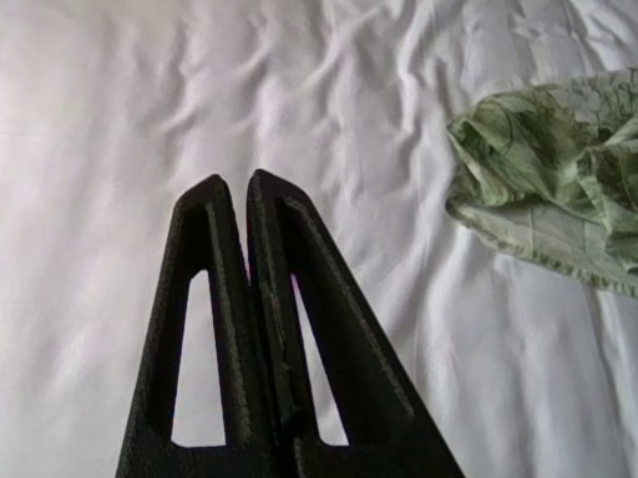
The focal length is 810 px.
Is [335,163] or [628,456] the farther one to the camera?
[335,163]

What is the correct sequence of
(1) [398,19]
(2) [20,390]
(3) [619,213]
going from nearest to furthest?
(2) [20,390] < (3) [619,213] < (1) [398,19]

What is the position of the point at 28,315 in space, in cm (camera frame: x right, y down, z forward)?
(-21.0, 5.6, 54.9)

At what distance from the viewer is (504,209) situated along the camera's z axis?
661mm

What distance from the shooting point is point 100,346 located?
0.545 metres

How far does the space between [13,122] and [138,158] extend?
0.117 metres

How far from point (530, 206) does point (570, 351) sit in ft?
0.409

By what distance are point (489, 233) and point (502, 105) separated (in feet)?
0.359

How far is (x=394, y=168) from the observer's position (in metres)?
0.680

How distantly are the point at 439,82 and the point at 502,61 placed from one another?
69mm

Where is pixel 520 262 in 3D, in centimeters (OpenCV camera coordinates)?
(14.5, 1.8, 63.8)

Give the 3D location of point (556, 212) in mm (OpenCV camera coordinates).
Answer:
(178, -21, 665)

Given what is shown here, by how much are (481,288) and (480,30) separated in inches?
11.45

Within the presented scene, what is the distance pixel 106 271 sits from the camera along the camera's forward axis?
22.82 inches

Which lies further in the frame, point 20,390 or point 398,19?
point 398,19

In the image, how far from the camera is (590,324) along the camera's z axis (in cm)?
61.5

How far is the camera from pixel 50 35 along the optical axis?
71.9cm

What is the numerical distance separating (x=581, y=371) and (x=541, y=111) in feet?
0.716

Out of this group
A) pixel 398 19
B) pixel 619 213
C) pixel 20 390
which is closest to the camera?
pixel 20 390

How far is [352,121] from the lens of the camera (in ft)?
2.317

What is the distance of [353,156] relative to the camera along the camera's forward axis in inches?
26.85

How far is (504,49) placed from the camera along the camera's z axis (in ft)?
2.563

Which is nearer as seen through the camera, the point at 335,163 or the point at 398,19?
the point at 335,163
